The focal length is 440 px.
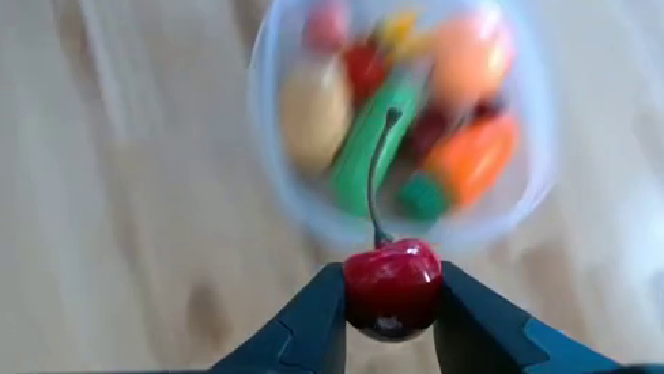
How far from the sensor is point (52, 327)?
23.1cm

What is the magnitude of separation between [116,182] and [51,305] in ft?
0.24

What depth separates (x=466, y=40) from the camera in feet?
0.88

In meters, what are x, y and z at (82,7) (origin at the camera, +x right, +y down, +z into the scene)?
(-0.151, -0.108, 0.275)

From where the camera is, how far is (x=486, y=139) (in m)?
0.26

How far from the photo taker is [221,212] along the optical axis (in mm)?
261

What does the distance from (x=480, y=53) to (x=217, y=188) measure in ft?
0.58

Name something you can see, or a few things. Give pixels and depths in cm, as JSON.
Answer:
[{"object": "tub", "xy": [264, 97], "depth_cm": 27.9}, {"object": "red cherry", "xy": [391, 282], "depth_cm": 9.1}]

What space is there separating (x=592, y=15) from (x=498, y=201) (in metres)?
0.18

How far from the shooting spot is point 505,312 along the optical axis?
7.6 cm

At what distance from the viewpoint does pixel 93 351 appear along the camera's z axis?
0.23 m

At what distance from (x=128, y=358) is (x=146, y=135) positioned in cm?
12.5

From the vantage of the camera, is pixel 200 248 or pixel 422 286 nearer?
pixel 422 286

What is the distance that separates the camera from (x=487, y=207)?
290 millimetres

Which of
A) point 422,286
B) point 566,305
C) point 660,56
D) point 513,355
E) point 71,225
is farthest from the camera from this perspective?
point 660,56

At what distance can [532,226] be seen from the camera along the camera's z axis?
294 millimetres

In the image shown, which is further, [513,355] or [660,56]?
[660,56]

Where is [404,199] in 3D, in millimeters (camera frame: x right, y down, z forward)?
(45, 8, 272)
